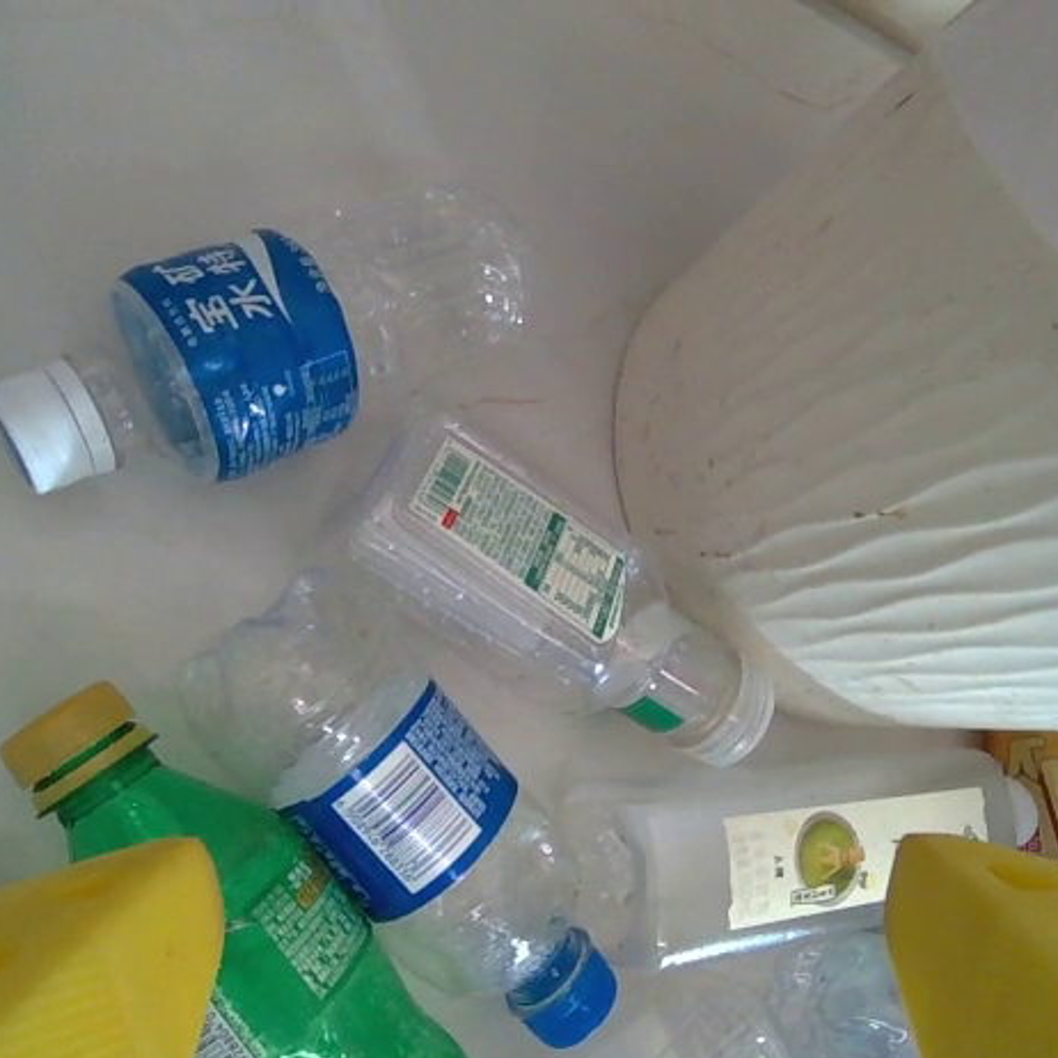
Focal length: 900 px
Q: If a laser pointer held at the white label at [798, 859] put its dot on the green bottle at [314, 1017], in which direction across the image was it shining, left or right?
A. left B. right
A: A. left
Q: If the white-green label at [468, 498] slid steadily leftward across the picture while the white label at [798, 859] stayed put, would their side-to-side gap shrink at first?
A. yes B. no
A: B. no
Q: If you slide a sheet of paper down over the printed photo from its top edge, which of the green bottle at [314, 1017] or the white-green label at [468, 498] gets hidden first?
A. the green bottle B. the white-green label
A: B. the white-green label
